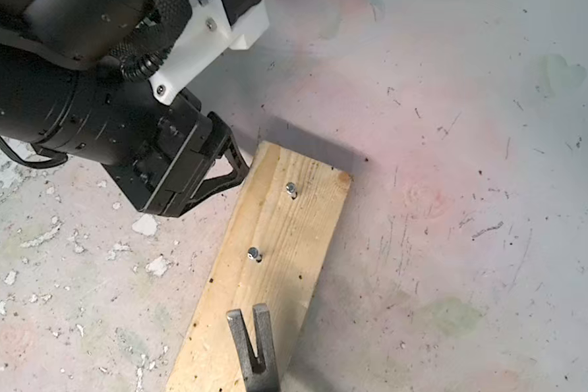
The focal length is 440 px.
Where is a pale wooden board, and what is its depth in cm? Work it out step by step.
Pixel: (274, 223)
Edges: (209, 275), (306, 312)
Size in pixels = √((306 - 209)² + (312 - 275)²) = 104 px
Real size ≈ 7.7 cm
Distance from the camera = focal length × real size / size in pixels = 440 × 7.7 / 104 = 32.6 cm
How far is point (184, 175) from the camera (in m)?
0.265
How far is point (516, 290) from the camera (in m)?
0.360
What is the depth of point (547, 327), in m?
0.353
